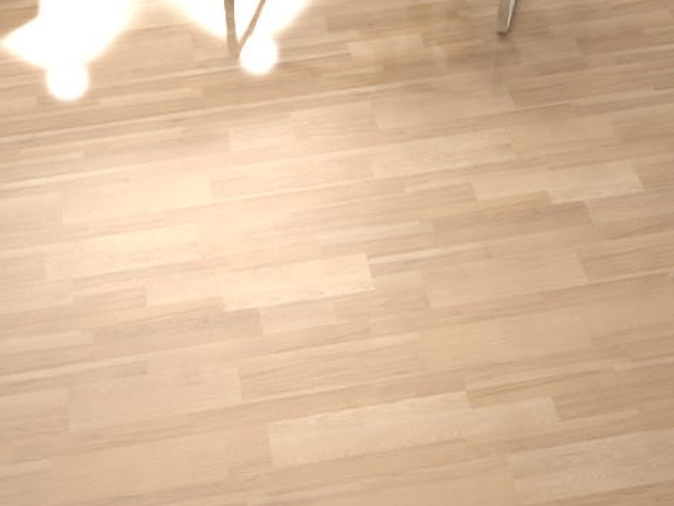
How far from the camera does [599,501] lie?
2142mm

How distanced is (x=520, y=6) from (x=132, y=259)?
115cm

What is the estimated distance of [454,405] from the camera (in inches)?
89.0

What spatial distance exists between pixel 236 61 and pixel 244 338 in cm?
78

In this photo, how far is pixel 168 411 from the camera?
2.26 meters

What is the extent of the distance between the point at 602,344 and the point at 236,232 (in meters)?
0.75

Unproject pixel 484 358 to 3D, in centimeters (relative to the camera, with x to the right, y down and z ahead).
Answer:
(27, 19, 232)

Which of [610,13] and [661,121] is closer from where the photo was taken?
[661,121]

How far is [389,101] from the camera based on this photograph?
109 inches

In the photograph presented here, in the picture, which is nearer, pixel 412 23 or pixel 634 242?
pixel 634 242

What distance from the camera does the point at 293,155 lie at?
8.71 ft

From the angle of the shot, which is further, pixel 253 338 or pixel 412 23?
pixel 412 23

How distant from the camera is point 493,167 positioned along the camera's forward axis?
263cm

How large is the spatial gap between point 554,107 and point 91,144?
102 cm

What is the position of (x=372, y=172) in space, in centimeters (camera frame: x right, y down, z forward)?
(7, -17, 262)

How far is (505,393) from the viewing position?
228 centimetres

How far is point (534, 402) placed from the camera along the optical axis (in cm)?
226

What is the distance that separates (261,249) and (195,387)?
0.34 metres

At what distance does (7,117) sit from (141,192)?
1.31 feet

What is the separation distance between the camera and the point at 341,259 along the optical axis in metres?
2.47

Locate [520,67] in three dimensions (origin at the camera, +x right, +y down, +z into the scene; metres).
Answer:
(0.42, -0.42, 2.82)

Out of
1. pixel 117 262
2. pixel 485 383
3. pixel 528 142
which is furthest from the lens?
pixel 528 142

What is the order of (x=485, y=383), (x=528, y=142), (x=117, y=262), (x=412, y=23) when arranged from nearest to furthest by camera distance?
(x=485, y=383) → (x=117, y=262) → (x=528, y=142) → (x=412, y=23)
